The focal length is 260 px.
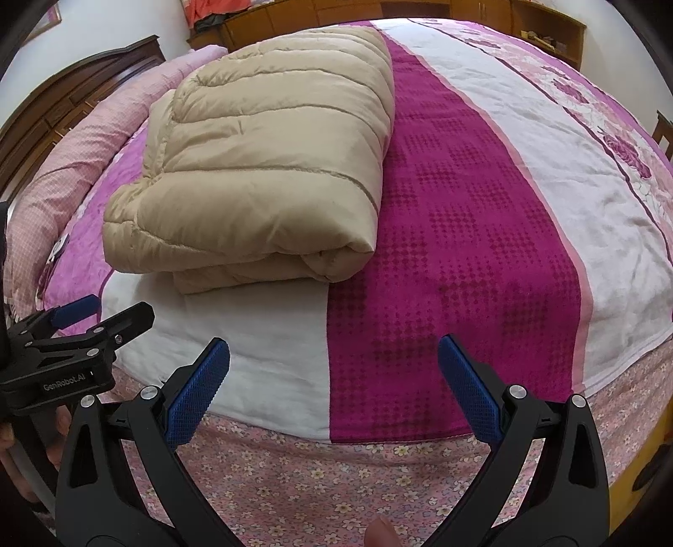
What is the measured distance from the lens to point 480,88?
10.87 inches

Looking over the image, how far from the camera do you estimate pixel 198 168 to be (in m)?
0.127

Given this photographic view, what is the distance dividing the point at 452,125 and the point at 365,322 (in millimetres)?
247

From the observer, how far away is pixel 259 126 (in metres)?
0.123

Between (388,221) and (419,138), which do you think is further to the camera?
(419,138)

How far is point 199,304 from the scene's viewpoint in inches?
7.18

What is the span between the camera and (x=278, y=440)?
0.147m

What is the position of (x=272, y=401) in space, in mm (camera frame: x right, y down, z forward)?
(-39, 87, 148)

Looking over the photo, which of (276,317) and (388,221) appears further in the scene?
(388,221)

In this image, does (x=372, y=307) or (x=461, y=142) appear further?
(x=461, y=142)

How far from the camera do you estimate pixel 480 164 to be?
199 mm

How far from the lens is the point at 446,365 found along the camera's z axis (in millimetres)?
98

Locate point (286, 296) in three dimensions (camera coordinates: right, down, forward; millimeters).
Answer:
(-30, 18, 164)

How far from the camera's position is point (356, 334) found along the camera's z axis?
0.147m

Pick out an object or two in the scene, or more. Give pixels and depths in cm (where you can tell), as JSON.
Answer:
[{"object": "dark wooden headboard", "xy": [84, 92]}, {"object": "coat", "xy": [269, 168], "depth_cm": 11.2}]

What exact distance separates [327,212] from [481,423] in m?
0.099

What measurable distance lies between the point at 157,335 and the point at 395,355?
196mm

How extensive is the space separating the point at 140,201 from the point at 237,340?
5.00 inches
